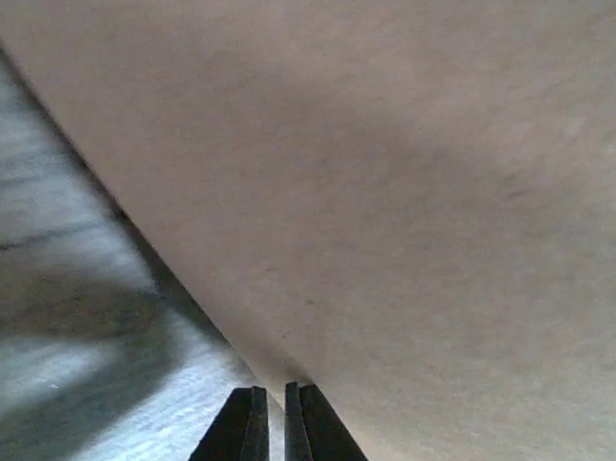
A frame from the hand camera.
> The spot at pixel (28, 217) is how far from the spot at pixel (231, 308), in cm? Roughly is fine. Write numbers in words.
Four centimetres
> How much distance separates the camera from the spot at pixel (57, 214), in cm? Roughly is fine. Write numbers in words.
Eight centimetres
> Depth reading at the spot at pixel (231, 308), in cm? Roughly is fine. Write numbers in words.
Ten centimetres
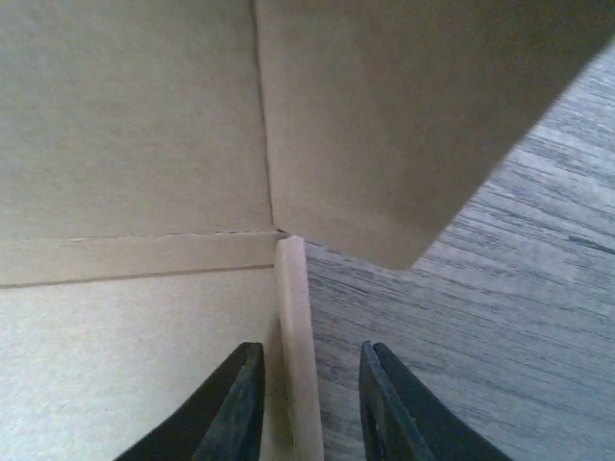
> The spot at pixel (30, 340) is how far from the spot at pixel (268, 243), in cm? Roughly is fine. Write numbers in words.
Seven centimetres
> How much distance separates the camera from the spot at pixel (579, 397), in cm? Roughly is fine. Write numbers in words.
Eleven centimetres
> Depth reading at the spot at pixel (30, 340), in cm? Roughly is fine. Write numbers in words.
Ten centimetres
